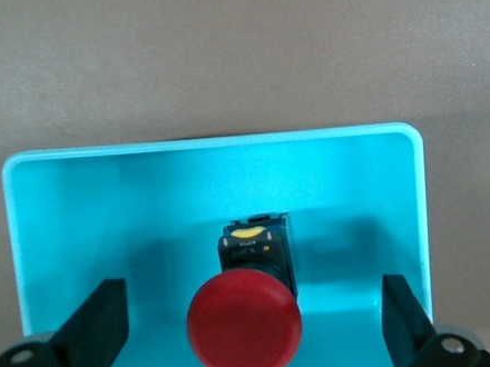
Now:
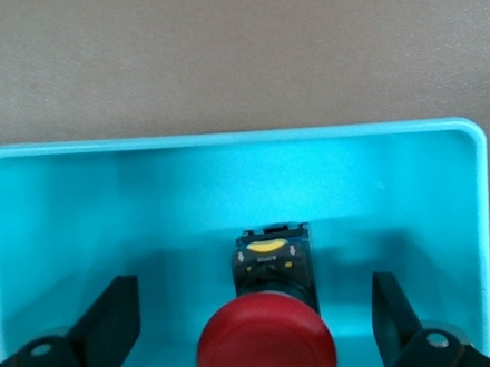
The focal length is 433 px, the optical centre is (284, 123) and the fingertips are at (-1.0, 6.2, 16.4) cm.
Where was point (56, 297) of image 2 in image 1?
[68, 279]
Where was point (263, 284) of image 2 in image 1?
[243, 263]
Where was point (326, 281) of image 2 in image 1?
[304, 264]
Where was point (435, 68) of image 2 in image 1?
[398, 74]
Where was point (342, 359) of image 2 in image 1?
[313, 329]
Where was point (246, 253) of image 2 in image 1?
[230, 238]
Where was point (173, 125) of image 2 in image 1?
[167, 128]
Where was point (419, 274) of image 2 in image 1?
[384, 257]
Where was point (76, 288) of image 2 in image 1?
[85, 272]
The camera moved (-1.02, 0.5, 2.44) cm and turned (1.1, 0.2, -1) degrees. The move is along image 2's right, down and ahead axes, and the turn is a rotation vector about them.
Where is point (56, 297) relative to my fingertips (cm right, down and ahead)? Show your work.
Same point in image 1: (68, 279)
Lens distortion: small
Without the rotation = (68, 279) rotated by (-1.1, -0.2, 1) degrees = (62, 285)
Disparity in y = 285 - 297 = -12 px
Pixels from centre = 285 - 123 = 162 px
Depth = (focal length * move down - pixels from centre * move ahead) / disparity = (433 * 0.5 - 162 * 2.44) / (-12) = (216.5 - 395.28) / (-12) = -178.78 / (-12) = 14.9 cm
Right of the camera = (x - centre x) * depth / focal length = (56 - 284) * 14.9 / 433 = -7.8 cm
Down from the camera = (y - centre y) * depth / focal length = (297 - 123) * 14.9 / 433 = 6.0 cm
Offset = (right, down, depth) - fingertips = (-7.8, 6.0, 14.9) - (-1.0, 6.2, 16.4) = (-6.8, -0.2, -1.5) cm
Between the fingers? no
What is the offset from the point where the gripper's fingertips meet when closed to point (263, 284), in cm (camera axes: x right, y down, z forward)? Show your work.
Same point in image 1: (243, 263)
Lens distortion: small
Without the rotation = (243, 263) rotated by (-1.1, -0.2, 1) degrees = (239, 272)
Disparity in x = 239 - 263 = -24 px
Pixels from centre = 239 - 284 = -45 px
Depth = (focal length * move right - pixels from centre * move ahead) / disparity = (433 * (-1.02) - (-45) * 2.44) / (-24) = (-441.66 - (-109.8)) / (-24) = -331.86 / (-24) = 13.8 cm
Right of the camera = (x - centre x) * depth / focal length = (263 - 284) * 13.8 / 433 = -0.7 cm
Down from the camera = (y - centre y) * depth / focal length = (284 - 123) * 13.8 / 433 = 5.1 cm
Offset = (right, down, depth) - fingertips = (-0.7, 5.1, 13.8) - (-1.0, 6.2, 16.4) = (0.3, -1.1, -2.6) cm
Between the fingers? maybe
